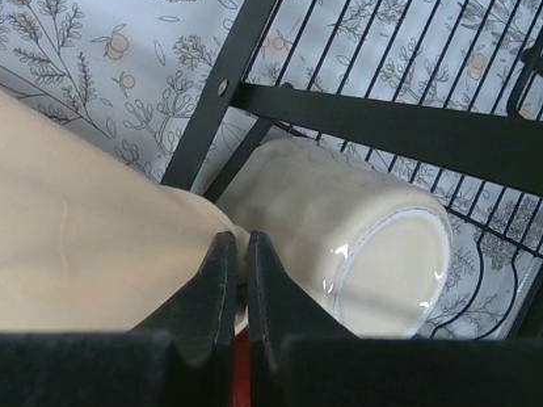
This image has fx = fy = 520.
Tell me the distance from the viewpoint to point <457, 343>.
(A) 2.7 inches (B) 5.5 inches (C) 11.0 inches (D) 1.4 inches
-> D
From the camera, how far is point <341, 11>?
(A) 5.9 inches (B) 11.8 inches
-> B
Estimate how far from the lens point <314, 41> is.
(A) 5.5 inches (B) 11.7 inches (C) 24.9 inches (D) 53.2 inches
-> B
